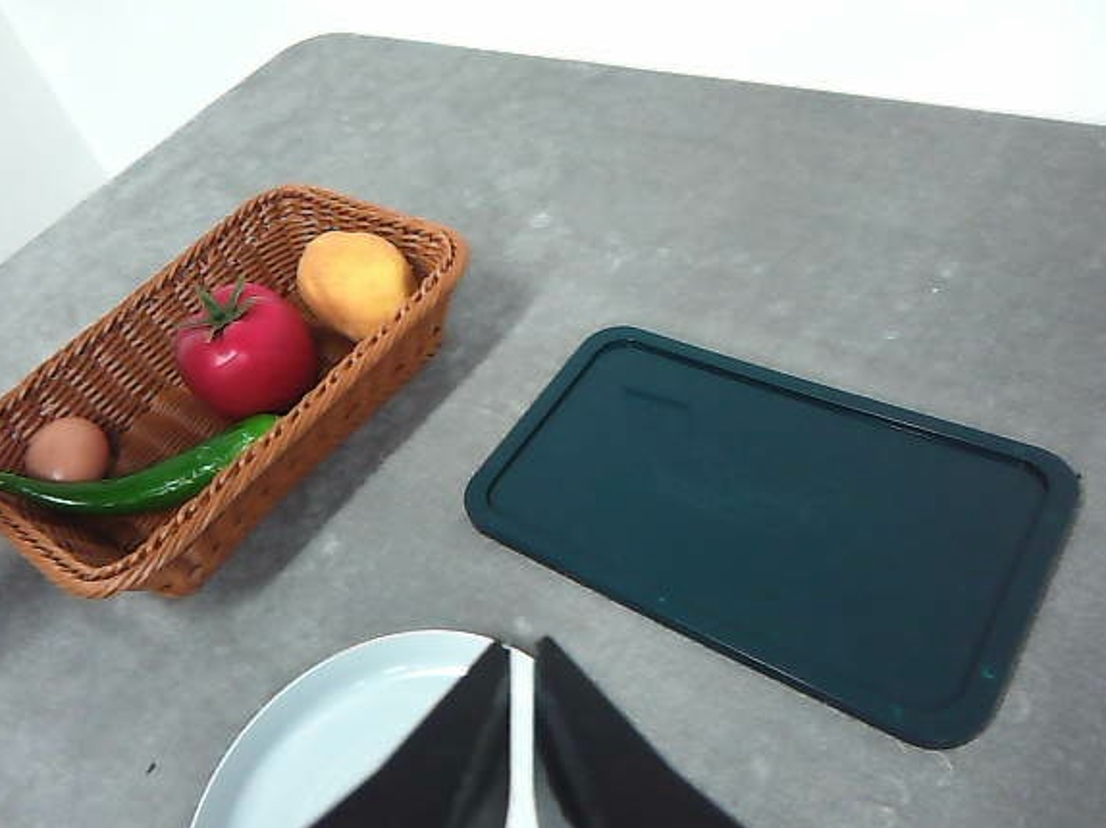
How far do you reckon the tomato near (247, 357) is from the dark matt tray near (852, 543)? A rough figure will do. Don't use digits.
Thirty-three centimetres.
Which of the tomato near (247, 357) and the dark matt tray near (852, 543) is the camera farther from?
The tomato.
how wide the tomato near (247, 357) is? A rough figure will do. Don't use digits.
Eight centimetres.
